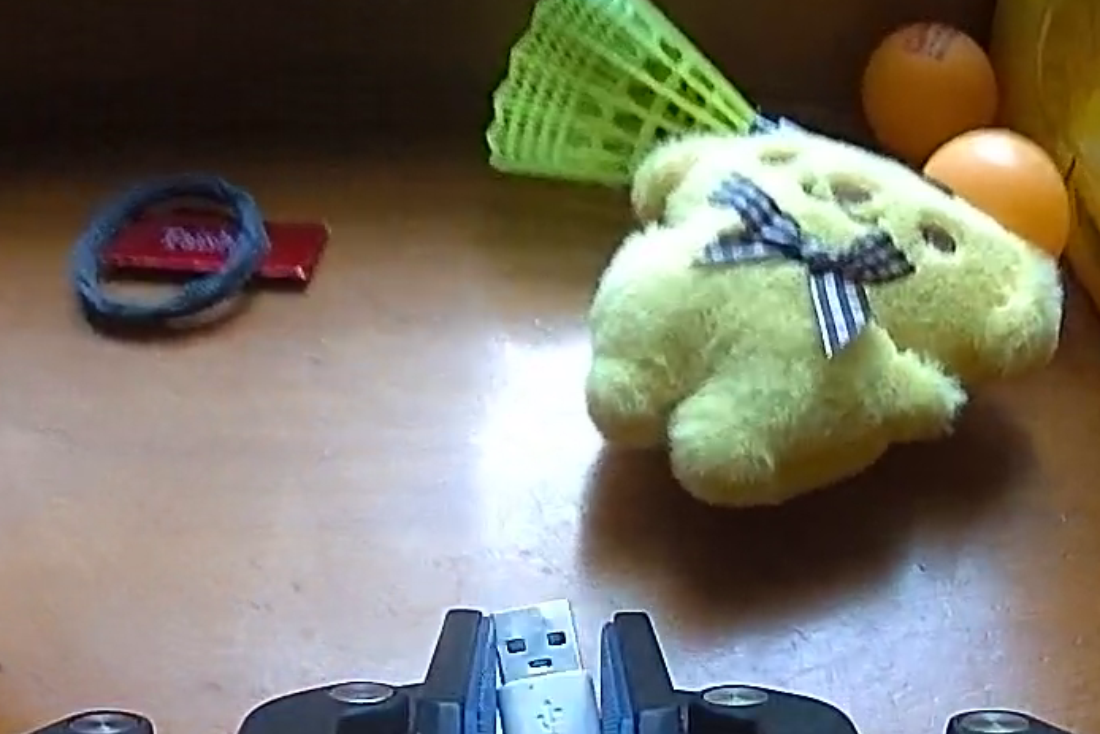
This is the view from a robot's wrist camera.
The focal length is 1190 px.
Where is the neon shuttlecock located with respect to the camera? Answer as x, y, z in millimetres, with axes x right, y down, z forward.
(13, -71, 299)
Find the yellow plush toy in the camera frame (x right, y down, z forward) and report its coordinates in millimetres.
(47, -9, 217)
